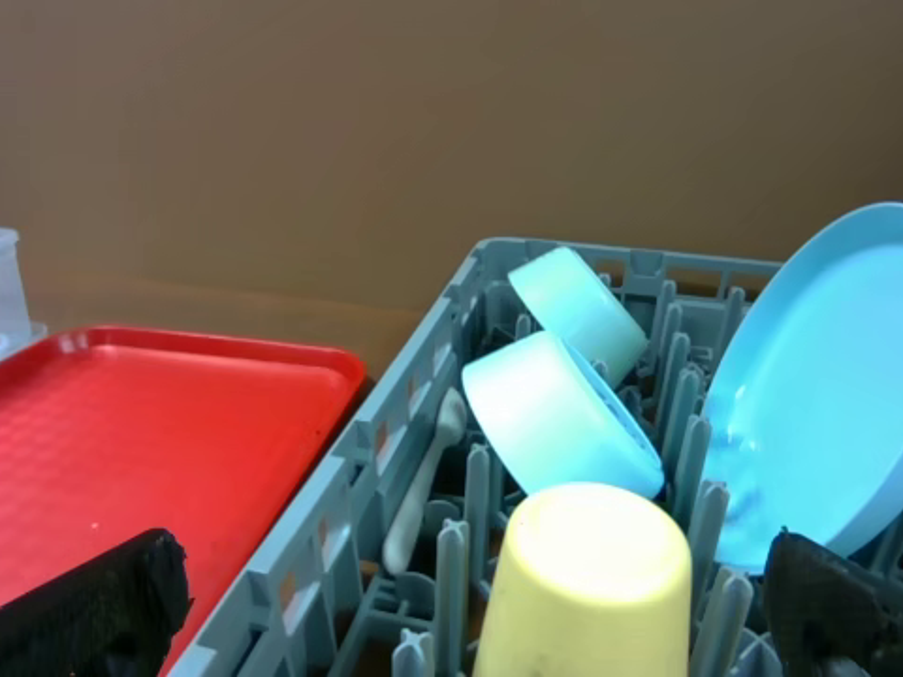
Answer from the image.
* **the light-blue plate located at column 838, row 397 depth:** 29.9cm
* **the cup located at column 574, row 307 z-depth:** 40.3cm
* **gap fingertips the red tray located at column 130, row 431:** 42.7cm
* **lateral correction for the cup located at column 574, row 307:** Right
* **the light-blue plate side-to-side offset from the jaws:** Right 17.9cm
